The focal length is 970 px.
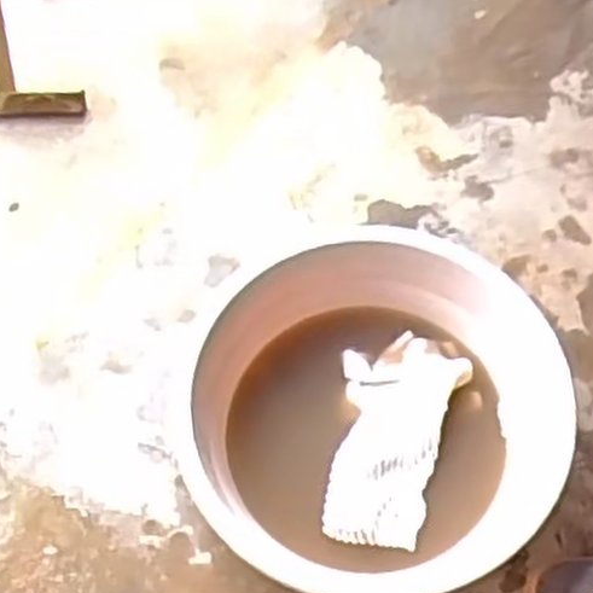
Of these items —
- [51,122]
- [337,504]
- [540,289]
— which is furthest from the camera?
[51,122]

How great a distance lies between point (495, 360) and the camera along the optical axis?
3.255ft

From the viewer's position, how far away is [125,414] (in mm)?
1050

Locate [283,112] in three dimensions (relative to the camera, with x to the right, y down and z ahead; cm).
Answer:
(-1.7, -22.7, 123.9)

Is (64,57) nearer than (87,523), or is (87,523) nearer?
(87,523)

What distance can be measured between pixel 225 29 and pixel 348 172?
0.285 meters

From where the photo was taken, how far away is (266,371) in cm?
105.2

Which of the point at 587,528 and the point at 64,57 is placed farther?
the point at 64,57

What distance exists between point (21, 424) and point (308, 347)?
0.328m

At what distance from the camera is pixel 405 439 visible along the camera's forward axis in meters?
0.977

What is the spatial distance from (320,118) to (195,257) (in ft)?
0.798

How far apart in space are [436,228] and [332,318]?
0.195 m

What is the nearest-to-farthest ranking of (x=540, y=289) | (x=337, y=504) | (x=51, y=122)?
1. (x=337, y=504)
2. (x=540, y=289)
3. (x=51, y=122)

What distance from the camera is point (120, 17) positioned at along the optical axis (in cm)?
132.1

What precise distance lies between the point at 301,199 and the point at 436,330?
0.247m

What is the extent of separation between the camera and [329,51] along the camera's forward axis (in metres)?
1.269

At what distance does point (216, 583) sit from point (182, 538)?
0.061 metres

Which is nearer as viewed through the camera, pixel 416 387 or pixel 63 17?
pixel 416 387

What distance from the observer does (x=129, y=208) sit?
3.876 ft

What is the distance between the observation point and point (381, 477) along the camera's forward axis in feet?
3.159

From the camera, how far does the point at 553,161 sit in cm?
119.3

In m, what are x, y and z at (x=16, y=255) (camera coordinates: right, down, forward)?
(-0.336, -0.047, 1.164)

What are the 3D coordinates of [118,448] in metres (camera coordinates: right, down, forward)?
(-0.194, 0.167, 1.039)
